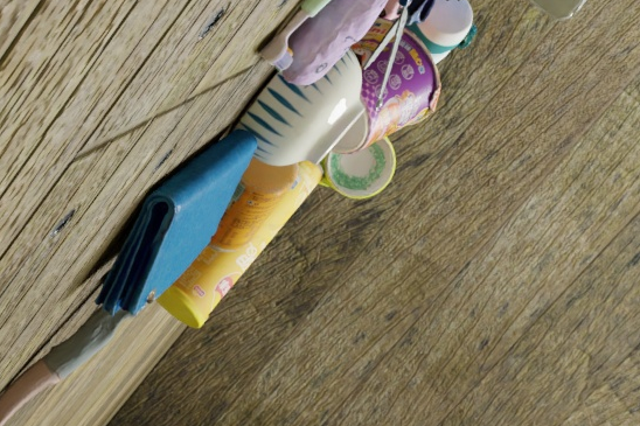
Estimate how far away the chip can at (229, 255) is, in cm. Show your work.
Edges: (305, 160), (175, 319)
Real size parallel to the image plane: about 21.4 cm
Apparent size = sqrt((305 - 175)^2 + (319 - 160)^2) = 205 px
Focal length: about 1070 px
Depth = focal length * real size / apparent size = 1070 * 21.4 / 205 = 111.7 cm
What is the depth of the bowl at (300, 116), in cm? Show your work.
Edges: (236, 127), (362, 84)
Real size parallel to the image plane: about 10.2 cm
Apparent size = sqrt((362 - 236)^2 + (127 - 84)^2) = 133 px
Depth = focal length * real size / apparent size = 1070 * 10.2 / 133 = 82.1 cm
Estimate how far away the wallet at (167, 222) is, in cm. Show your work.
Edges: (224, 136), (135, 314)
Real size parallel to the image plane: about 13.8 cm
Apparent size = sqrt((224 - 135)^2 + (314 - 136)^2) = 199 px
Depth = focal length * real size / apparent size = 1070 * 13.8 / 199 = 74.2 cm
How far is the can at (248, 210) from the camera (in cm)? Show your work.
Edges: (209, 246), (297, 166)
Real size parallel to the image plane: about 10.5 cm
Apparent size = sqrt((297 - 209)^2 + (246 - 166)^2) = 119 px
Depth = focal length * real size / apparent size = 1070 * 10.5 / 119 = 94.4 cm
